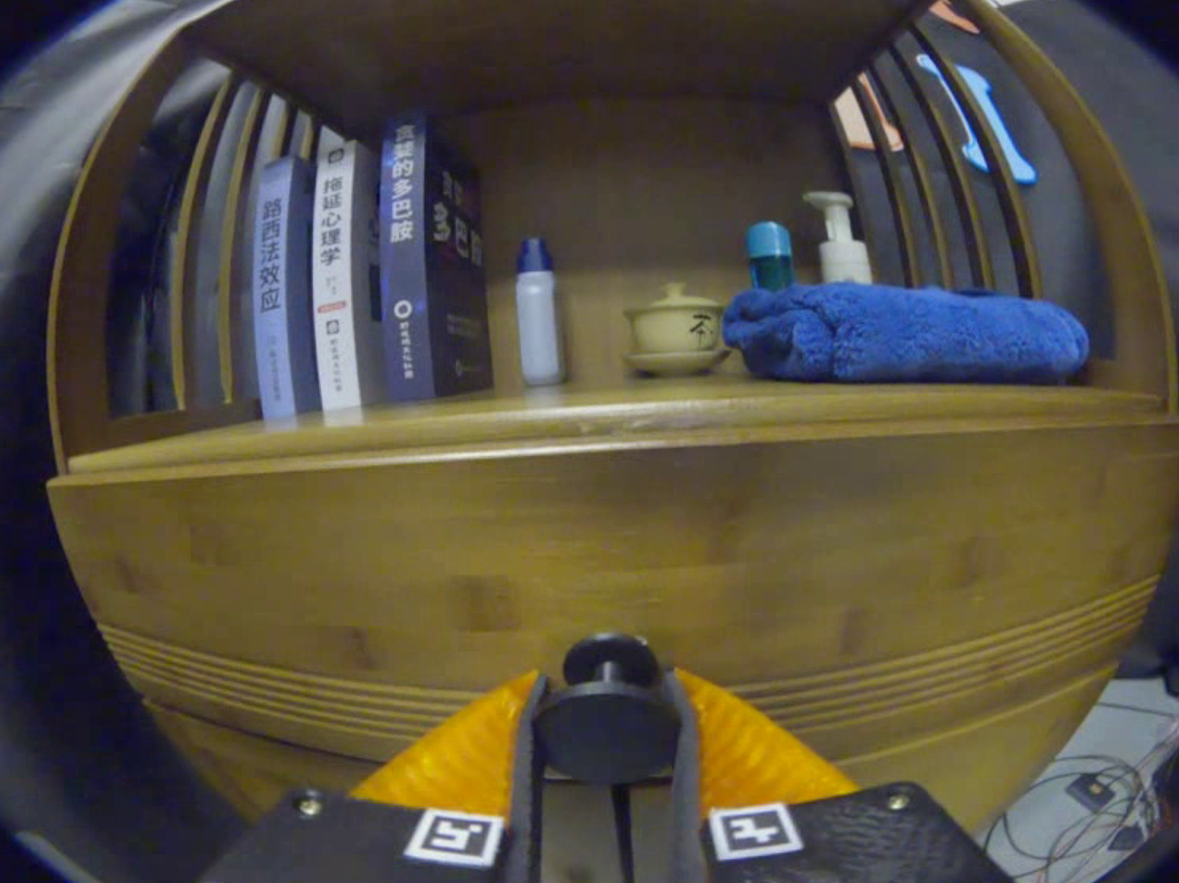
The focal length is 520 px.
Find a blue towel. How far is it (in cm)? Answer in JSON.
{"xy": [841, 331], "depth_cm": 19.3}
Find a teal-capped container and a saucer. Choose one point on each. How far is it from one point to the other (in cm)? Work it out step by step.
Teal-capped container: at (769, 251), depth ≈ 36.2 cm
Saucer: at (657, 362), depth ≈ 38.1 cm
Difference across the image ≈ 14.1 cm
Depth difference = 38.1 - 36.2 = 1.9 cm
Distance = √(difference across the image² + depth difference²) = √(14.1² + 1.9²) = 14.2 cm
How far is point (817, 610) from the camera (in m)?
0.148
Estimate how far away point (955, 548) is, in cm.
14.4
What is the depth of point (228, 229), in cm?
26.6
